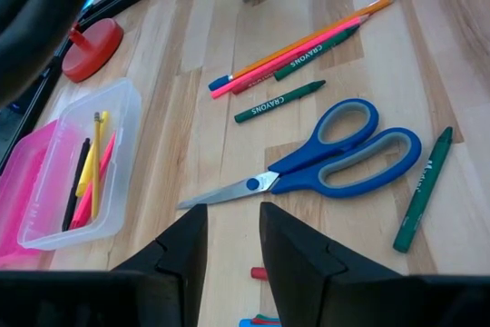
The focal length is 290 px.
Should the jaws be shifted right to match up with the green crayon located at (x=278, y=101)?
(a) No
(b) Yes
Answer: b
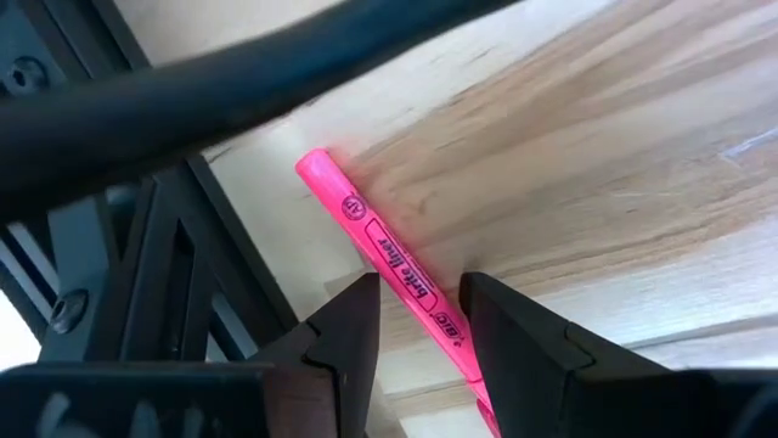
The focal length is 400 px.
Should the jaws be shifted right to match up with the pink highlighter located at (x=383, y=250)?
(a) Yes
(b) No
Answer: b
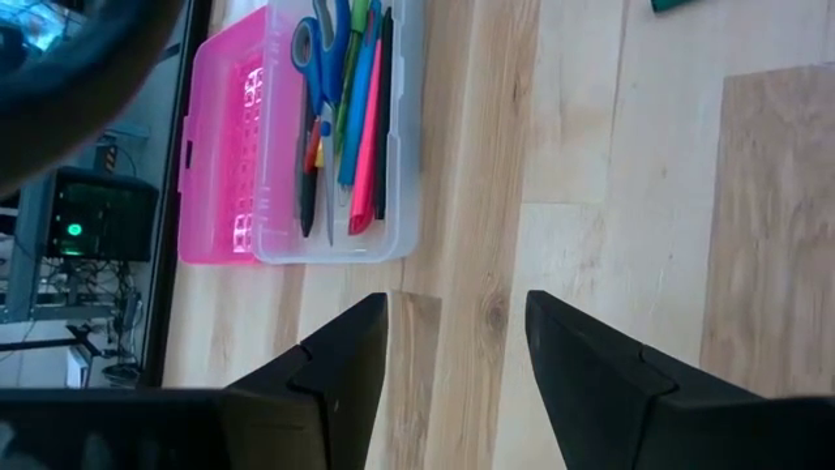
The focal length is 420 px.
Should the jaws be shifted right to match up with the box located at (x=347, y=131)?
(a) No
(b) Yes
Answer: a
